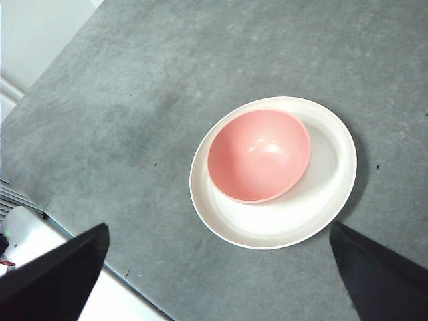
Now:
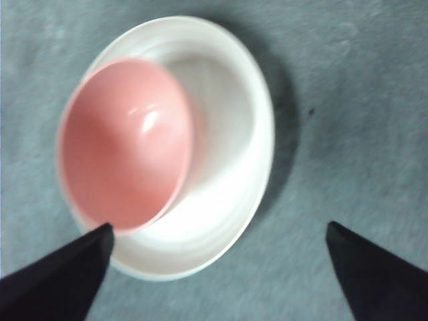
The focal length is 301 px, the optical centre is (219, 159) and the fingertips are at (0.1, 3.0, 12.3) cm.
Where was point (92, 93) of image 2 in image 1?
[235, 125]
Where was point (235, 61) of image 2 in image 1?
[329, 128]
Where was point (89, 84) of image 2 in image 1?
[237, 119]
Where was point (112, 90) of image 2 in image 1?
[248, 126]
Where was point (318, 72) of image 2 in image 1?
[383, 145]
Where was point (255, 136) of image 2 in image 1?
[338, 172]
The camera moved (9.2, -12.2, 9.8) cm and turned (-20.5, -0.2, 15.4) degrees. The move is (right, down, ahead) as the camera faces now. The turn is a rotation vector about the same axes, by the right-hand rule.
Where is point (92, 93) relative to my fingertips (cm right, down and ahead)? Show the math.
In image 1: (235, 125)
Lens distortion: small
Corrected for the turn = (235, 125) rotated by (20.5, 0.2, -15.4) degrees = (212, 4)
Disparity in x = 212 − 92 = 120 px
Pixels from centre = 212 − 219 = -7 px
Depth = (focal length × move right − pixels from centre × move ahead) ÷ disparity = (301 × 9.2 − (-7) × 9.8) ÷ 120 = (2769.2 − (-68.6)) ÷ 120 = 2837.8 ÷ 120 = 23.6 cm
Right of the camera = (x − centre x) × depth ÷ focal length = (92 − 219) × 23.6 ÷ 301 = -10.0 cm
Down from the camera = (y − centre y) × depth ÷ focal length = (93 − 159) × 23.6 ÷ 301 = -5.2 cm
From the fingertips = (right, down, depth) − fingertips = (-10.0, -5.2, 23.6) − (0.1, 3.0, 12.3) = (-10.1, -8.2, 11.3) cm
If I closed now, would that point be between the fingertips? no
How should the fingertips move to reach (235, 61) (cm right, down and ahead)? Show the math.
In image 1: (329, 128)
Lens distortion: small
Corrected for the turn = (329, 128) rotated by (20.5, 0.2, -15.4) degrees = (315, -23)
Disparity in y = -23 − 61 = -84 px
Pixels from centre = -23 − 159 = -182 px
Depth = (focal length × move down − pixels from centre × move ahead) ÷ disparity = (301 × (-12.2) − (-182) × 9.8) ÷ (-84) = (-3672.2 − (-1783.6)) ÷ (-84) = -1888.6 ÷ (-84) = 22.5 cm
Right of the camera = (x − centre x) × depth ÷ focal length = (235 − 219) × 22.5 ÷ 301 = 1.2 cm
Down from the camera = (y − centre y) × depth ÷ focal length = (61 − 159) × 22.5 ÷ 301 = -7.3 cm
From the fingertips = (right, down, depth) − fingertips = (1.2, -7.3, 22.5) − (0.1, 3.0, 12.3) = (1.1, -10.3, 10.2) cm
If I closed now, would that point be between the fingertips? no
